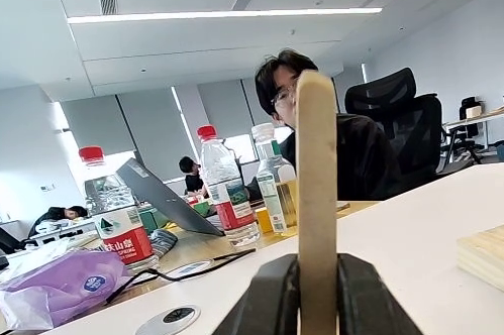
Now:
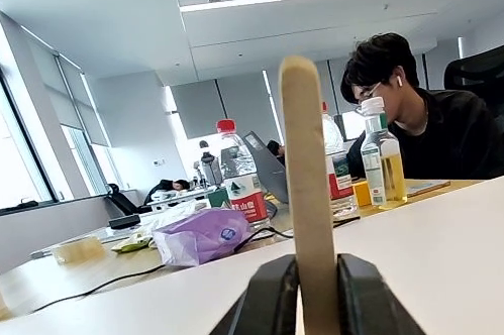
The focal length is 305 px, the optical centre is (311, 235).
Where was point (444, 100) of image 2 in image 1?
[344, 123]
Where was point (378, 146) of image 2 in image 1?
[272, 173]
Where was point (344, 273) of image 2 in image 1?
on the gripper
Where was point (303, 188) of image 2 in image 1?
moved
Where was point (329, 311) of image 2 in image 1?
on the gripper
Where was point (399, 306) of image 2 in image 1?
on the gripper
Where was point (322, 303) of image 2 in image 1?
on the gripper
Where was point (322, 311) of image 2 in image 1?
on the gripper
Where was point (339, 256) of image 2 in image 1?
on the gripper
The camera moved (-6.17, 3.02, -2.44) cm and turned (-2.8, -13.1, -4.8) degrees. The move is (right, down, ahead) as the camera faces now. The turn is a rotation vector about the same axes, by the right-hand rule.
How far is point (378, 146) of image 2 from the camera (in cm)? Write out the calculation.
In image 1: (272, 173)
Lens distortion: small
Without the rotation = (272, 173) rotated by (2.8, 13.1, 4.8) degrees = (348, 157)
Parallax in x = 348 − 378 = -30 px
Pixels from centre = 348 − 311 = 37 px
Depth = (focal length × move right − pixels from centre × move ahead) / parallax = (305 × (-6.17) − 37 × (-2.44)) / (-30) = (-1881.85 − (-90.28)) / (-30) = -1791.57 / (-30) = 59.7 cm
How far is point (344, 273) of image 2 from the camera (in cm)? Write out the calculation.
In image 1: it moves with the camera, so can't triangulate
Depth ≈ 8.4 cm
